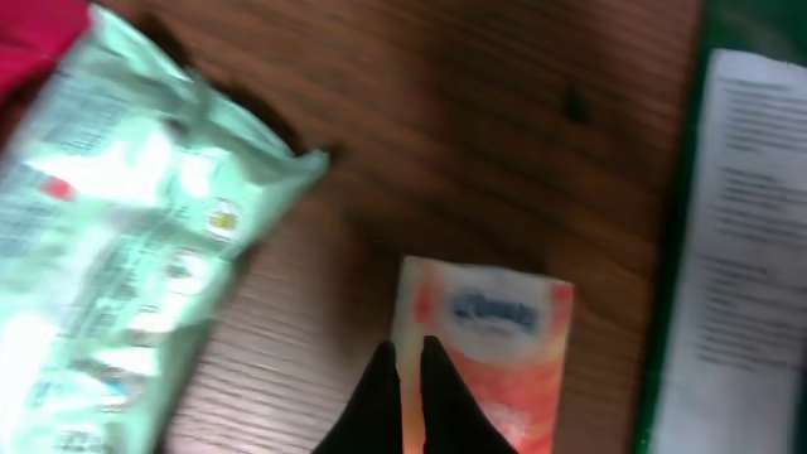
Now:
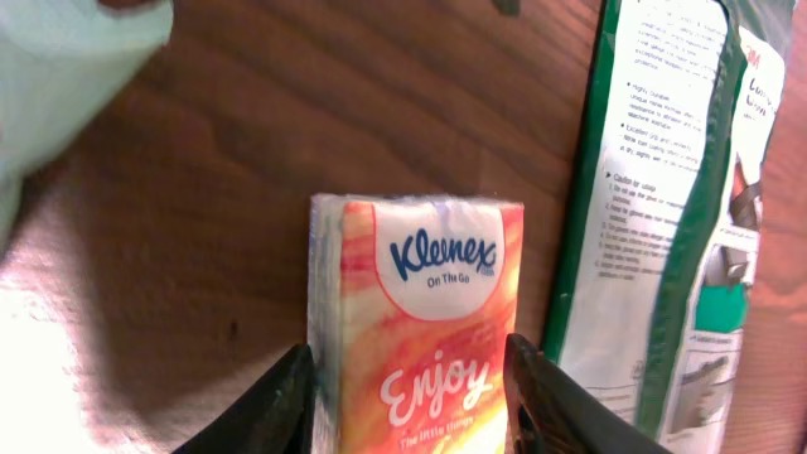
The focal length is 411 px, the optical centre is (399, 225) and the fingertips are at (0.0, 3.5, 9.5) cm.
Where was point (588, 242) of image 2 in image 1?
[683, 324]
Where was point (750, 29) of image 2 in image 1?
out of view
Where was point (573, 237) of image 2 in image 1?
[665, 317]
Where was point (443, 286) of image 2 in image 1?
[491, 337]
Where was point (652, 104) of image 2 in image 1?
[755, 186]
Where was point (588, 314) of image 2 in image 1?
[686, 401]
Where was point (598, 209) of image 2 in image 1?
[694, 291]
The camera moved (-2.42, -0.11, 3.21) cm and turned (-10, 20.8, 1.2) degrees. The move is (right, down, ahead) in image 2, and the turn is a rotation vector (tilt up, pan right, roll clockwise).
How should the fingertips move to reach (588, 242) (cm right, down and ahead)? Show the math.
In image 1: (683, 324)
Lens distortion: small
Corrected for the turn = (683, 324) rotated by (10, -20.8, -1.2) degrees = (497, 237)
Parallax in x = 497 - 588 = -91 px
Pixels from centre = 497 - 399 = 98 px
Depth = (focal length · move right - pixels from centre · move ahead) / parallax = (411 · (-2.42) - 98 · 3.21) / (-91) = (-994.62 - 314.58) / (-91) = -1309.2 / (-91) = 14.4 cm
Right of the camera = (x - centre x) · depth / focal length = (588 - 399) · 14.4 / 411 = 6.6 cm
Down from the camera = (y - centre y) · depth / focal length = (242 - 225) · 14.4 / 411 = 0.6 cm
Offset = (right, down, depth) - fingertips = (6.6, 0.6, 14.4) - (0.0, 3.5, 9.5) = (6.6, -2.9, 4.9) cm
Between the fingers? no
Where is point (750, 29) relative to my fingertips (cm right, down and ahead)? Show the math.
In image 1: out of view, so can't triangulate
Depth ≈ 17.9 cm
Right of the camera ≈ 15.5 cm
Down from the camera ≈ -8.6 cm
Offset = (right, down, depth) - fingertips = (15.5, -8.6, 17.9) - (0.0, 3.5, 9.5) = (15.5, -12.1, 8.4) cm
Between the fingers? no
